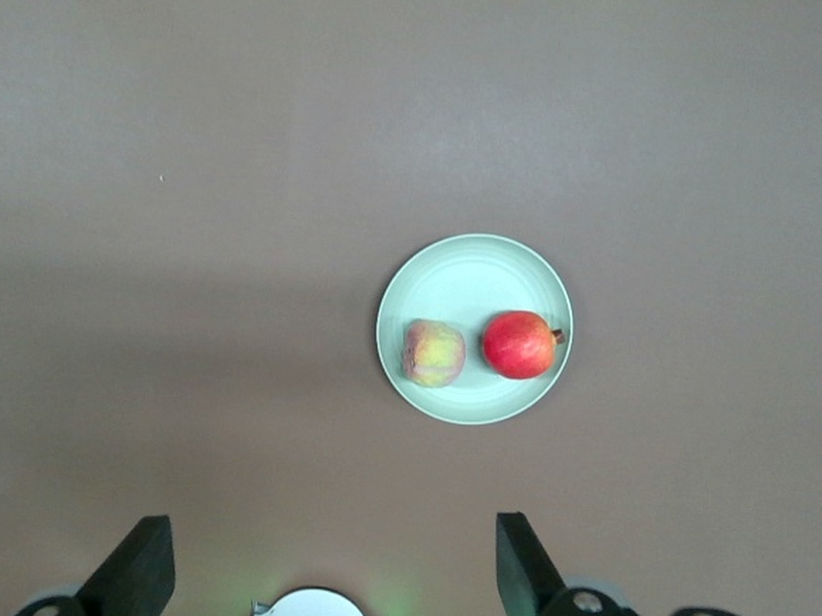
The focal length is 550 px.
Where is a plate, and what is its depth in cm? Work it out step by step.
Position in the image: (467, 278)
Opposite edges: (376, 329), (572, 329)
Size in the image = 572 - 376 = 196 px
Real size ≈ 22.4 cm
Distance = focal length * real size / size in the image = 550 * 22.4 / 196 = 62.9 cm
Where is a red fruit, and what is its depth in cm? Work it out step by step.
Position in the image: (520, 342)
Opposite edges: (488, 324), (550, 365)
Size in the image = sqrt((550 - 488)^2 + (365 - 324)^2) = 74 px
Real size ≈ 7.7 cm
Distance = focal length * real size / size in the image = 550 * 7.7 / 74 = 57.2 cm
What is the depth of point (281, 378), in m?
0.68
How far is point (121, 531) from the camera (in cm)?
73.5
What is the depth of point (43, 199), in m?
0.64
